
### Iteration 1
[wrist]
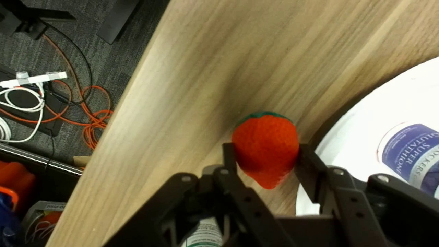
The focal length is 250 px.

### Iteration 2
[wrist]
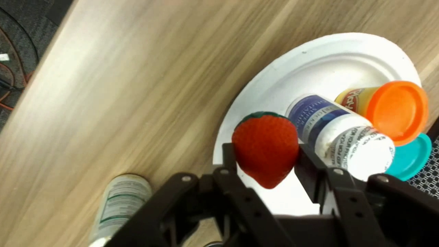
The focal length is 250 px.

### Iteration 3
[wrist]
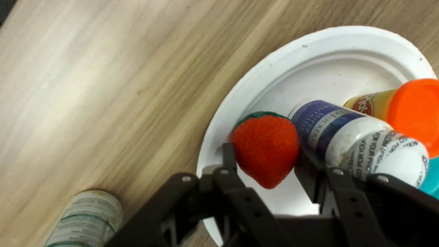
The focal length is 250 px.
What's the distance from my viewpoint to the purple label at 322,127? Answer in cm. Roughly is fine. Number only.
16
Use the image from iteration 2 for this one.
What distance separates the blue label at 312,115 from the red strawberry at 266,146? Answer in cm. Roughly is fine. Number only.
7
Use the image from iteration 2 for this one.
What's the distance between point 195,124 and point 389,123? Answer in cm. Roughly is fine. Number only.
16
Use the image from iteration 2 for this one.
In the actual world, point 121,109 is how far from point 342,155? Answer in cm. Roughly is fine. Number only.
17
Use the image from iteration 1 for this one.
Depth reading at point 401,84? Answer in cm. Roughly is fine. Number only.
16
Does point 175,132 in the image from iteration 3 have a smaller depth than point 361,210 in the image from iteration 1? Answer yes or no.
No.
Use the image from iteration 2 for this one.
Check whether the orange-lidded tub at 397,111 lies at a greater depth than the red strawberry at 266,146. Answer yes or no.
Yes.
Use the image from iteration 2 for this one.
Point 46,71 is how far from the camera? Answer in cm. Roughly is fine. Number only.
18
